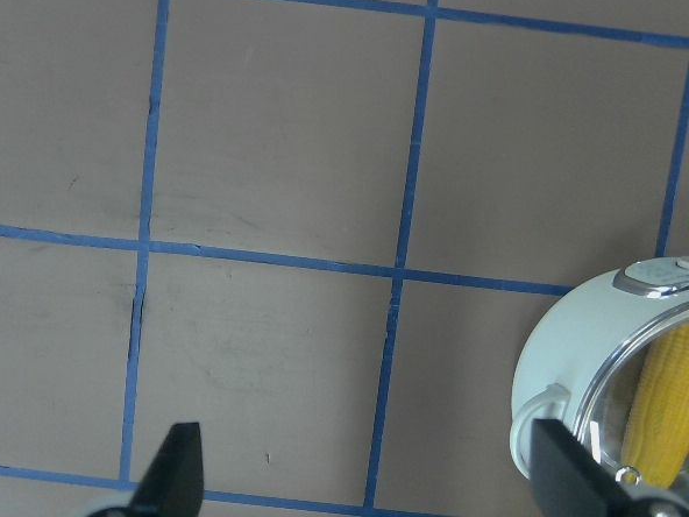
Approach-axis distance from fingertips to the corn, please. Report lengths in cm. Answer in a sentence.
Along where the gripper points, the separation between its tips and the corn is 25.9 cm.
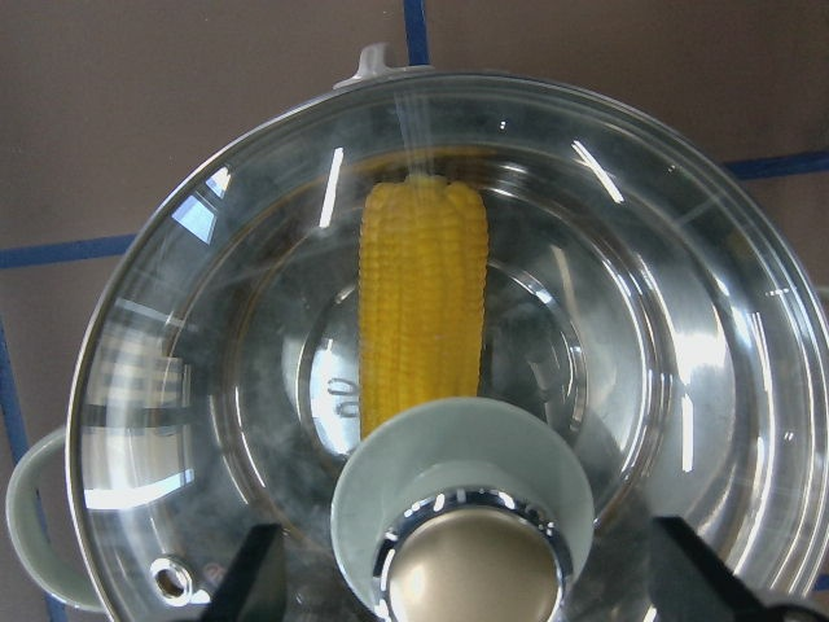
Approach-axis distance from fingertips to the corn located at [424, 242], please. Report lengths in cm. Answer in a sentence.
Along where the gripper points, the separation between its tips and the corn is 6.6 cm.
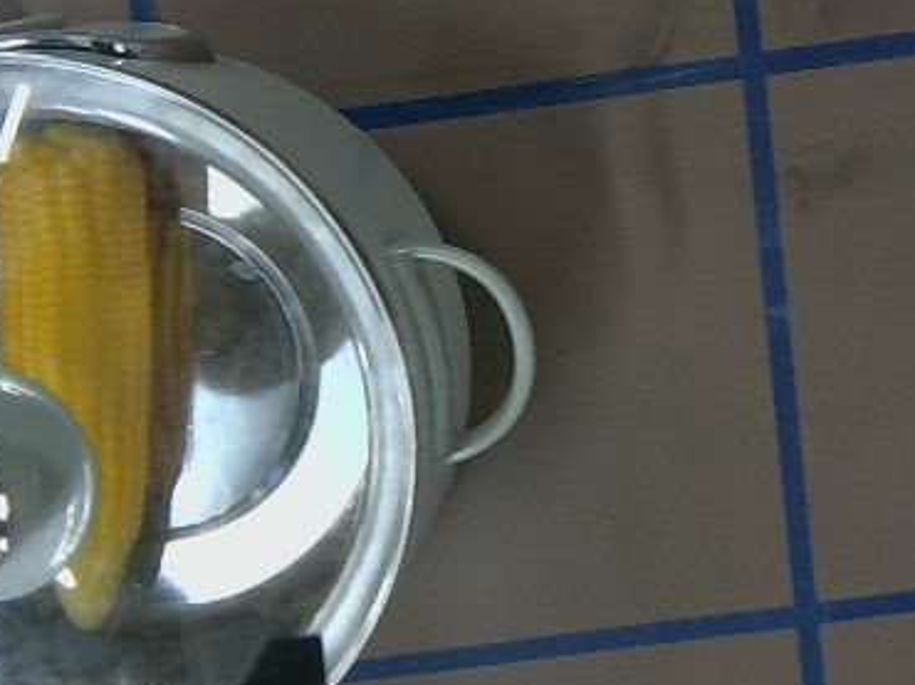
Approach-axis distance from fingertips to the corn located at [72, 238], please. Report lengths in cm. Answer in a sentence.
Along where the gripper points, the separation between its tips and the corn located at [72, 238] is 22.4 cm.
